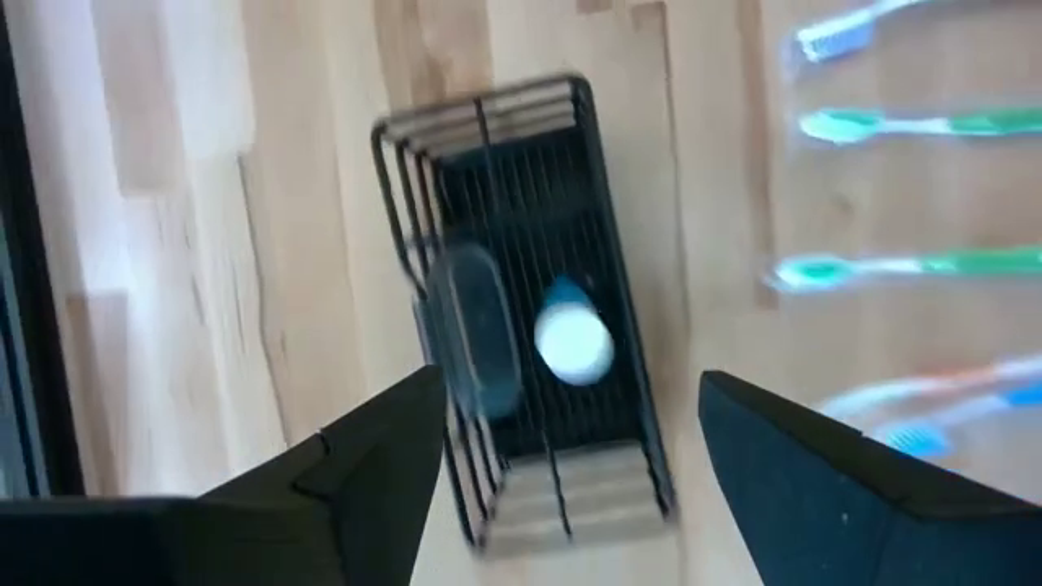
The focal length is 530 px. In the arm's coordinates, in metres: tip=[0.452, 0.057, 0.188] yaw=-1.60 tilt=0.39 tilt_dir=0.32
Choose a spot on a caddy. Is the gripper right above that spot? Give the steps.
Caddy: pixel (525, 301)
Spot straight below the gripper: (589, 348)
Offset right in the image ≈ -0.039 m
Offset up in the image ≈ 0.020 m
Image right, in the arm's axes = (cos(yaw), sin(yaw)) = (cos(-1.60), sin(-1.60)) = (-0.029, -1.000)
Image up, in the arm's axes = (-sin(yaw), cos(yaw)) = (1.000, -0.029)
Move = offset right × image right + offset up × image up = -0.039 × (-0.029, -1.000) + 0.020 × (1.000, -0.029) = (0.021, 0.038) m
New position = tip + move = (0.452, 0.057) + (0.021, 0.038) = (0.473, 0.095) m
Length of the move = √(0.021² + 0.038²) = 0.043 m
Lined up (within 0.02 m)? 0.043 ≥ 0.02, so no
